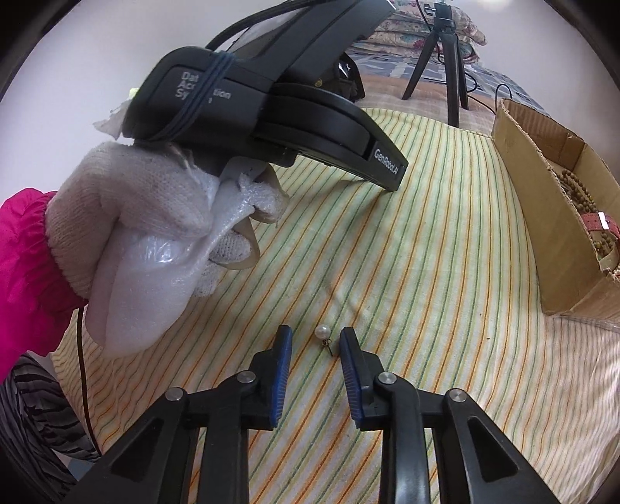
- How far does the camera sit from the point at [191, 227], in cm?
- About 7.7 cm
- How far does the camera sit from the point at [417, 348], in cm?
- About 11.4 cm
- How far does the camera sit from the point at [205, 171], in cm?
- About 8.1 cm
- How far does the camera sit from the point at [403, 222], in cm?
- About 15.8 cm
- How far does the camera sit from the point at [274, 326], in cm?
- About 13.5 cm
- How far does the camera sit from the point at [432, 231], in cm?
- About 14.9 cm
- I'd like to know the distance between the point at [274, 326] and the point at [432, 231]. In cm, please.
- About 12.2 cm
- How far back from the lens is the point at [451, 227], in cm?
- About 14.9 cm
